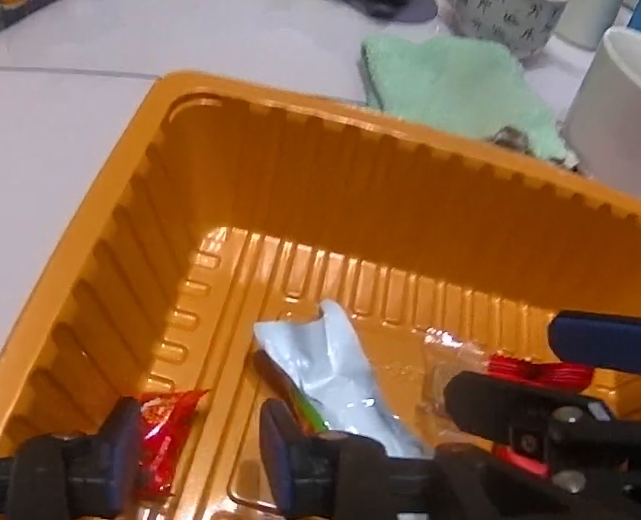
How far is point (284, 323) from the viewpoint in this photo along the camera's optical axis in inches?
8.28

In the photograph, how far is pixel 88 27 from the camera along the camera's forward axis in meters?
0.355

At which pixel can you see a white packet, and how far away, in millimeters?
(325, 368), 202 millimeters

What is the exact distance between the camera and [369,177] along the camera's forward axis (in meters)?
0.242

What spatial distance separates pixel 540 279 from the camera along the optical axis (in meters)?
0.262

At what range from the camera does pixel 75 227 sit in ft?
0.572

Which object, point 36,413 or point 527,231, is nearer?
point 36,413

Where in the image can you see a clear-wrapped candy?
[439, 368]

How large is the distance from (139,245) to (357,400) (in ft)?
0.323

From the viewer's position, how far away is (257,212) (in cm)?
26.1

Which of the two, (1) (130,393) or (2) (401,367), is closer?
(1) (130,393)

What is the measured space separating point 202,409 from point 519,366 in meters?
0.130

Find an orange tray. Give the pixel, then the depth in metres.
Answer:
[97,247], 0.175 metres

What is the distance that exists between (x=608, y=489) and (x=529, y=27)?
1.180 feet

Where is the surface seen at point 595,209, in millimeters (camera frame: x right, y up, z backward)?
(125, 22, -234)

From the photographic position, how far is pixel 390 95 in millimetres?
320

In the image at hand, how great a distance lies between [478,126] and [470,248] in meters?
0.090

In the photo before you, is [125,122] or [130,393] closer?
[130,393]

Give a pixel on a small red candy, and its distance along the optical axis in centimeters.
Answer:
(165,438), 18.0 centimeters

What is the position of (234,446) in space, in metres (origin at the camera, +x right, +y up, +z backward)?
(-0.031, -0.071, -0.207)

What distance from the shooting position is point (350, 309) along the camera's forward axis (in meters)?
0.253
